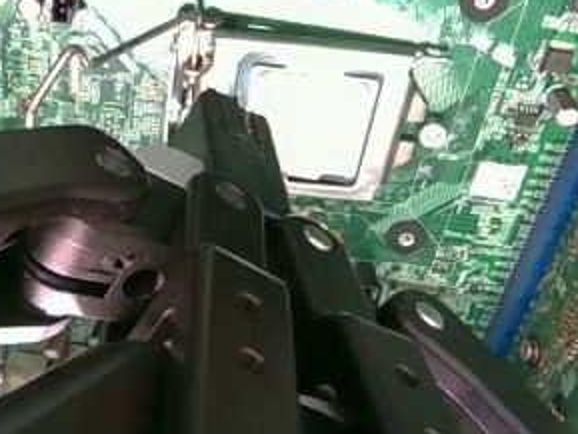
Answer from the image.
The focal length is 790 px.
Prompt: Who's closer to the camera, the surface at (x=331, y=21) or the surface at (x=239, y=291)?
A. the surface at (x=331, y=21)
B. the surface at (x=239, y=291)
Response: B.

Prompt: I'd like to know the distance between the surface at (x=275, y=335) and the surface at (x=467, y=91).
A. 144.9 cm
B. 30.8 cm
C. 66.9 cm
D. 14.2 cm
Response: D.

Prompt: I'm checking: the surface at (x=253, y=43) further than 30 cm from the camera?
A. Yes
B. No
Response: B.

